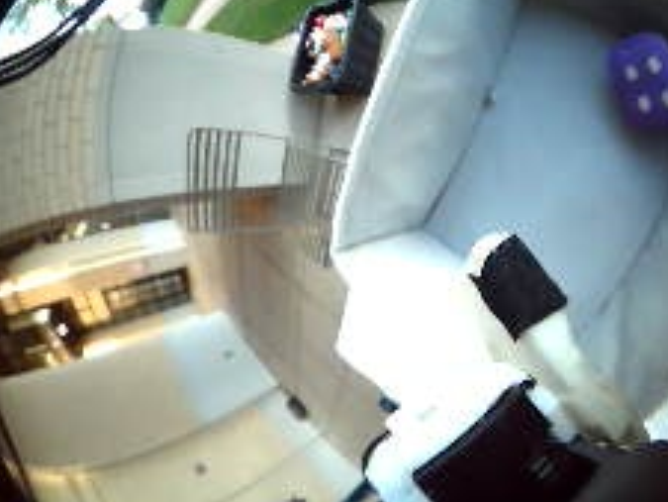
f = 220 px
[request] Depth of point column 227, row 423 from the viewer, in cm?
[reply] ~236 cm
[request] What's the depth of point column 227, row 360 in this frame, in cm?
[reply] ~320 cm
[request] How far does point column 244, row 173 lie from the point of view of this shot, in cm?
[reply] ~114 cm
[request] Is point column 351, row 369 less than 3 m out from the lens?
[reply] Yes
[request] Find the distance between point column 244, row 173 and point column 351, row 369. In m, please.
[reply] ~1.59 m
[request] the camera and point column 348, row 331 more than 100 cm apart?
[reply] No
